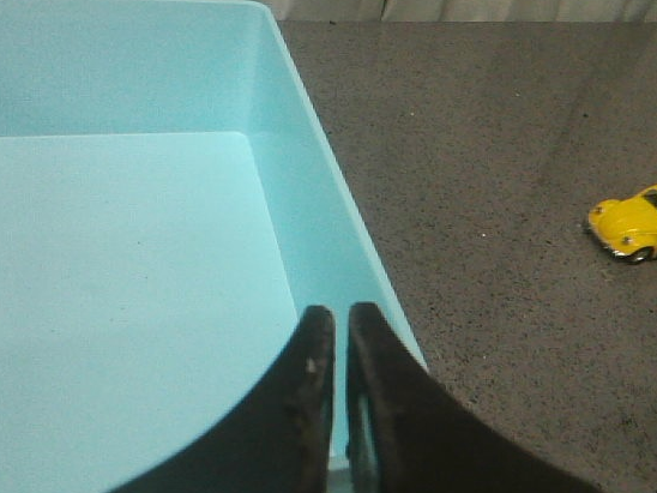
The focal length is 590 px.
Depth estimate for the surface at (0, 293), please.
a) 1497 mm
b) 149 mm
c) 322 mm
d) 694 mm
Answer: c
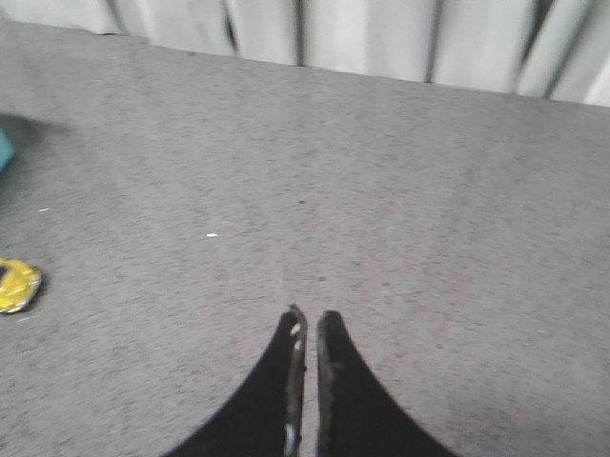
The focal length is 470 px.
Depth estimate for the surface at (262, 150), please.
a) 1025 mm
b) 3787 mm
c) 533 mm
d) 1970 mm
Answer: c
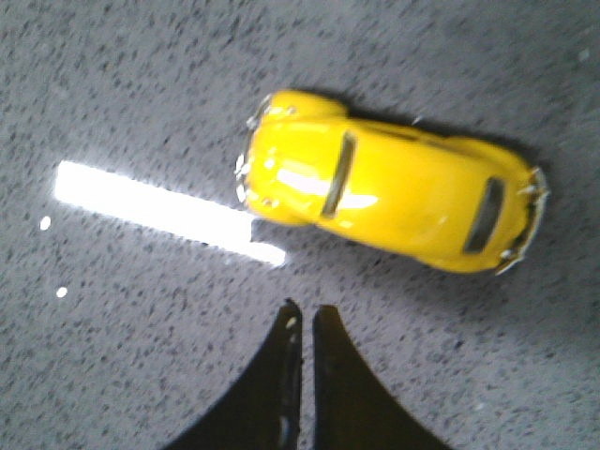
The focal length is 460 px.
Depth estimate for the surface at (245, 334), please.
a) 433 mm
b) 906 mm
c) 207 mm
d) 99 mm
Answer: c
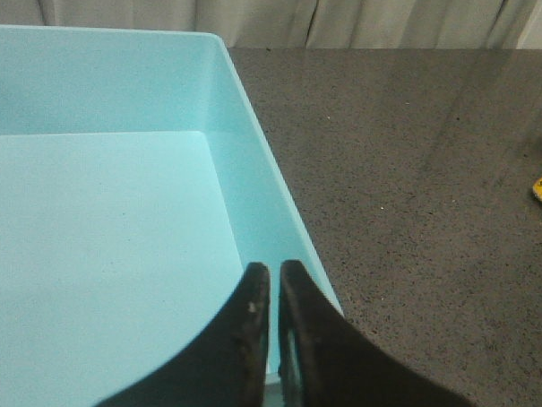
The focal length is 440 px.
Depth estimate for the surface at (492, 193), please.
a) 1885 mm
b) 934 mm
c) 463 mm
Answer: c
